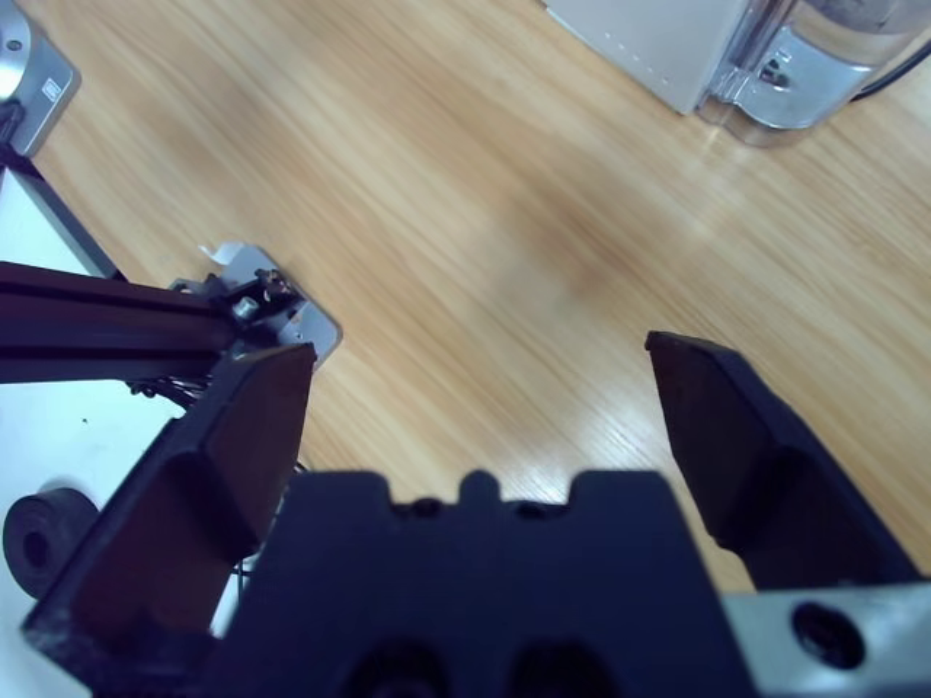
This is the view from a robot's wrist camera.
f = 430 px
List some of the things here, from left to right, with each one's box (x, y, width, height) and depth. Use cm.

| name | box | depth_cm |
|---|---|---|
| dark metal beam | [0, 263, 236, 119] | 19.2 |
| black tape roll | [3, 487, 94, 112] | 37.1 |
| grey metal plate | [211, 244, 131, 121] | 33.3 |
| clear plastic coffee machine | [546, 0, 385, 145] | 21.9 |

